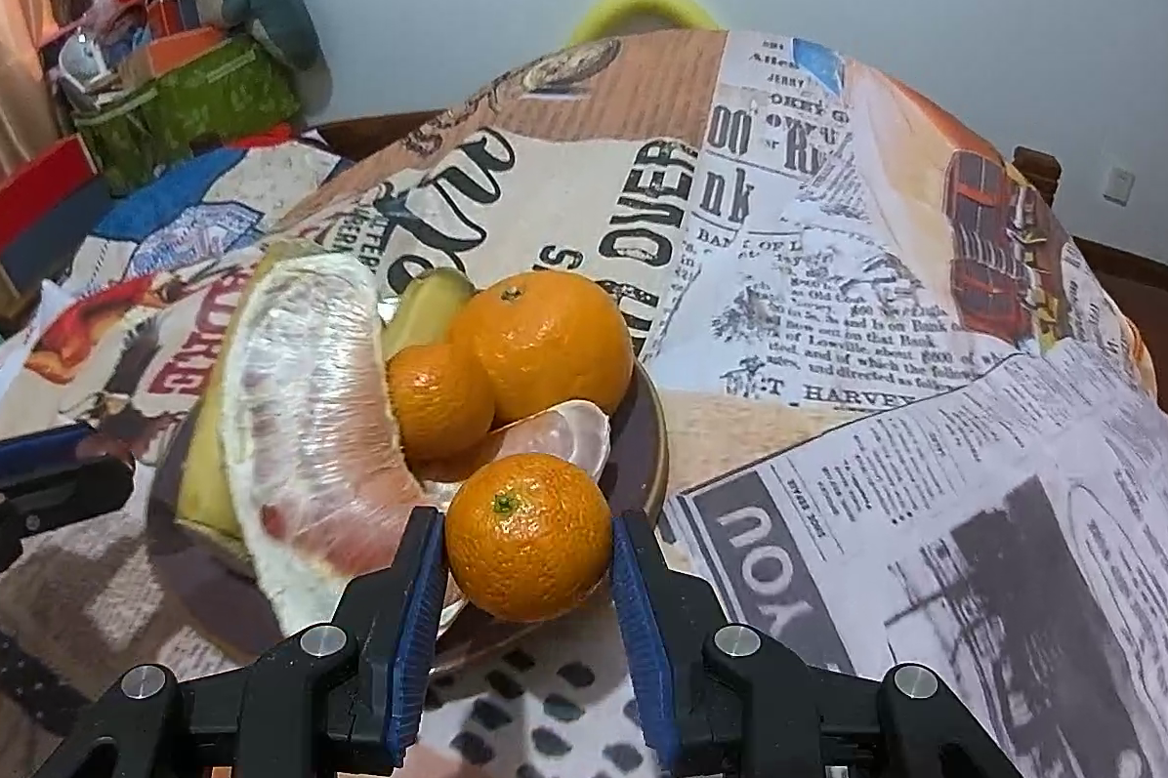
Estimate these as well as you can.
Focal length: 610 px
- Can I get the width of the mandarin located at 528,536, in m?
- 0.031 m
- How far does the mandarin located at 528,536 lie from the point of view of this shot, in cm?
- 10.5 cm
